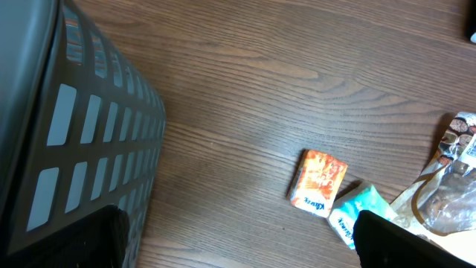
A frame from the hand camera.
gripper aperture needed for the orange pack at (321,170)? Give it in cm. 5.5 centimetres.
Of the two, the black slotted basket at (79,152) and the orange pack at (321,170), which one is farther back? The orange pack.
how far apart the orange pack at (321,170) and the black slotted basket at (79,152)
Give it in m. 0.266 metres.
